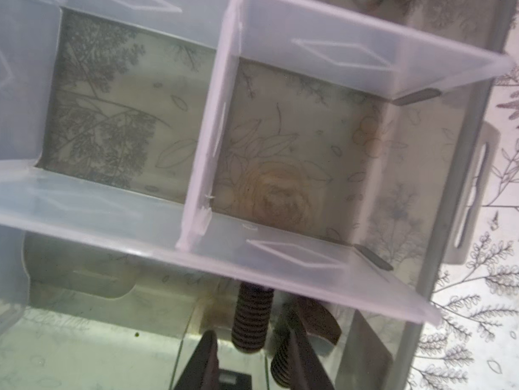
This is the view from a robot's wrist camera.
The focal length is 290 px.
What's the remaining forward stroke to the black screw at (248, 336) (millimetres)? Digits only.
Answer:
12
